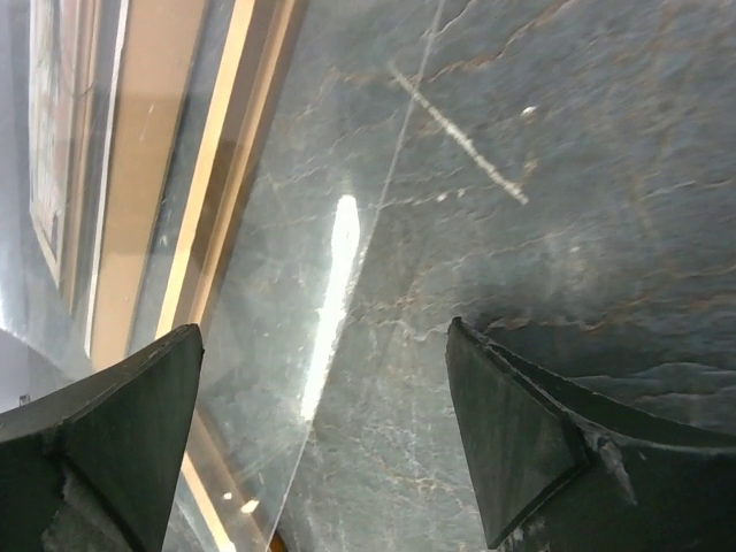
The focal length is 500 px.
lens-to-pixel column 495, row 98 distance (meters) ... 0.142
3D dist pixel column 405, row 207 to pixel column 54, row 382 (meters) ... 0.562
farther from viewpoint pixel column 54, row 382 vs pixel column 460, row 480 ... pixel column 54, row 382
range to pixel column 405, row 207 (meters) ... 0.167
depth offset pixel column 342, row 121 relative to pixel column 581, row 85 (meters) ... 0.060
pixel column 441, row 248 depth estimate (meters) ... 0.158
pixel column 581, row 85 / pixel column 460, row 480 distance (meters) ... 0.118
